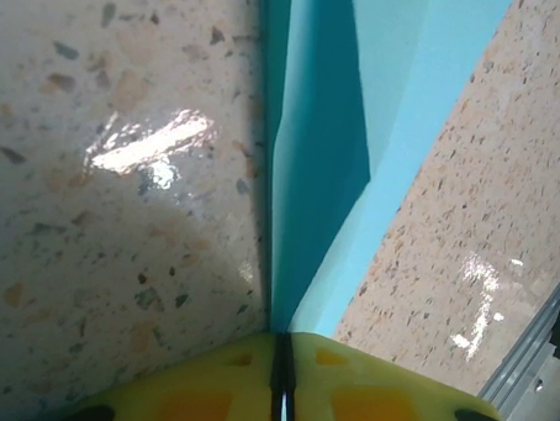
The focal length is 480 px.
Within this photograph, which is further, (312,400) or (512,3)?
(512,3)

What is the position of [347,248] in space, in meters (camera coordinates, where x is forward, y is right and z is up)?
(0.098, 0.014, -0.008)

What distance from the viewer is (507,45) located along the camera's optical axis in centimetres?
12.1

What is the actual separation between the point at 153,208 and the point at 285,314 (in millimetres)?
38

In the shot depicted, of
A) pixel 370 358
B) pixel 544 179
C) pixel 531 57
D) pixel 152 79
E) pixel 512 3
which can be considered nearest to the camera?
pixel 152 79

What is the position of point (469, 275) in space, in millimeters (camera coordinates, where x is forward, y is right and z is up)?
(168, 65, -22)

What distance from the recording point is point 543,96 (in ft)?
0.51

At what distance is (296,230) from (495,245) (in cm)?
12.1

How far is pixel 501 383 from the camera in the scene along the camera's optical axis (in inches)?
11.15

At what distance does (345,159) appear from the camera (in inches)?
3.22

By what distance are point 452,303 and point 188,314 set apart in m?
0.12

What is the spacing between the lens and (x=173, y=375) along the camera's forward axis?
2.90 inches

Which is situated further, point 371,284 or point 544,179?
point 544,179

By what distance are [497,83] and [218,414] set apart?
10.8cm

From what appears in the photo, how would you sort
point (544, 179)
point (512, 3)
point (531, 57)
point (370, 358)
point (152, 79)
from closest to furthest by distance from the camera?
point (152, 79)
point (370, 358)
point (512, 3)
point (531, 57)
point (544, 179)

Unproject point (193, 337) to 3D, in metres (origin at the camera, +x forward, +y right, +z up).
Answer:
(0.078, -0.014, -0.020)

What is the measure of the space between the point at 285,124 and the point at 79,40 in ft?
0.10

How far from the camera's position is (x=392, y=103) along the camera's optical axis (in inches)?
3.56

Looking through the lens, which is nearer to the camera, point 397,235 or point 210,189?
point 210,189

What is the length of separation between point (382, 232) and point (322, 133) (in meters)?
0.04

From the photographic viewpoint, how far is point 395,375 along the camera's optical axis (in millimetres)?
73

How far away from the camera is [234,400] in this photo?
0.07 m

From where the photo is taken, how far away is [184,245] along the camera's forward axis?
0.07 meters
